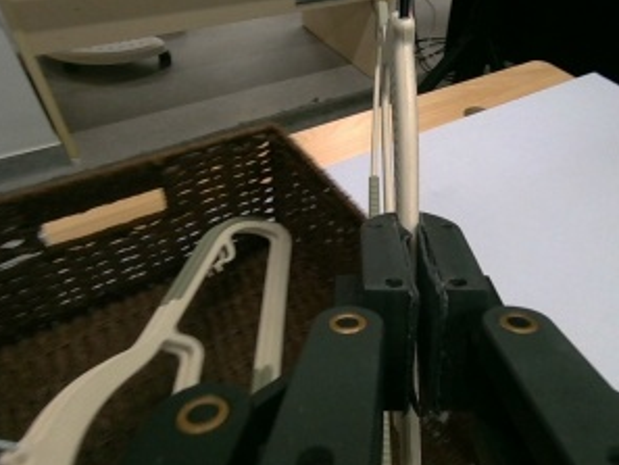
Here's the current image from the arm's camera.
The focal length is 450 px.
What's the camera depth reading for the surface at (188, 51)?
Maybe 6 ft.

What's the camera depth reading for the surface at (511, 61)?
Maybe 5 ft.

What's the camera depth reading for the surface at (369, 88)?
Maybe 6 ft.

What's the camera depth reading for the surface at (340, 99)?
Maybe 6 ft.

What's the camera depth reading for the surface at (199, 74)?
Maybe 6 ft.

What's the camera depth reading for the surface at (178, 19)?
Maybe 4 ft.

For the log: distance between the surface at (369, 88) and the surface at (511, 61)?
It comes to 2 ft.

